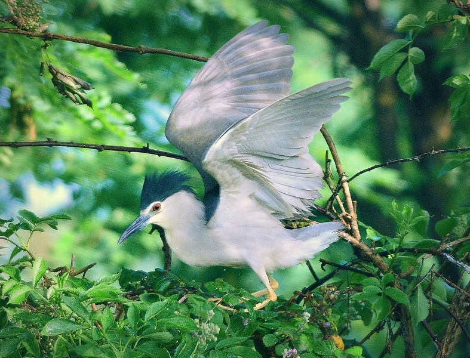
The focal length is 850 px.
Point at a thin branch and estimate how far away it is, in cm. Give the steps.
Position in the image: (343, 184)
Edge pixels: (323, 125), (359, 240)
Span in the image = sqrt((359 - 323)^2 + (240 - 125)^2) = 121 px
Actual span ≈ 20.4 cm
Distance = focal length * actual span / span in the image = 850 * 20.4 / 121 = 143.3 cm
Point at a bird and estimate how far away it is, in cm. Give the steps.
Position in the image: (244, 161)
Edge pixels: (256, 309), (266, 22)
Span in the image = sqrt((266 - 256)^2 + (309 - 22)^2) = 287 px
Actual span ≈ 53.9 cm
Distance = focal length * actual span / span in the image = 850 * 53.9 / 287 = 159.6 cm
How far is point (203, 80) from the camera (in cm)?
170.4
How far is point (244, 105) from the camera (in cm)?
165.5
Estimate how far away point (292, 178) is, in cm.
152.7
